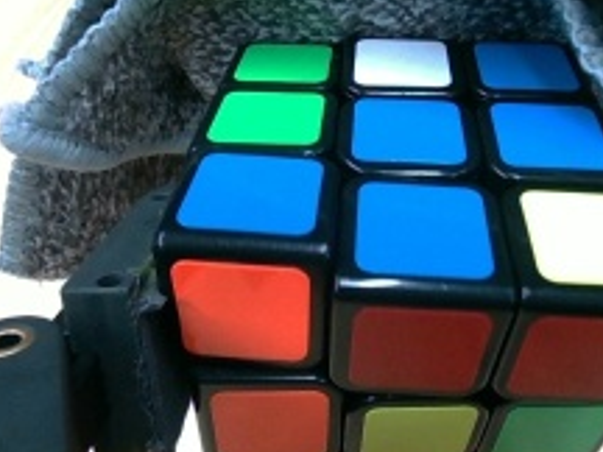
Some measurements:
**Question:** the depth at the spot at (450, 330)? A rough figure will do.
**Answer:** 7 cm.

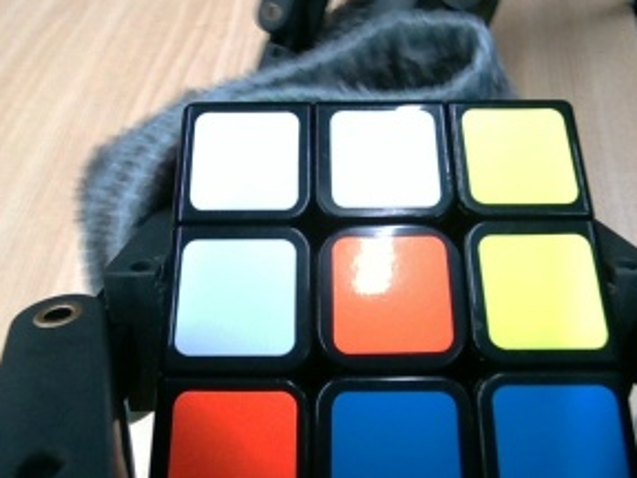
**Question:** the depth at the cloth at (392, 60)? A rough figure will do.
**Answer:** 12 cm.

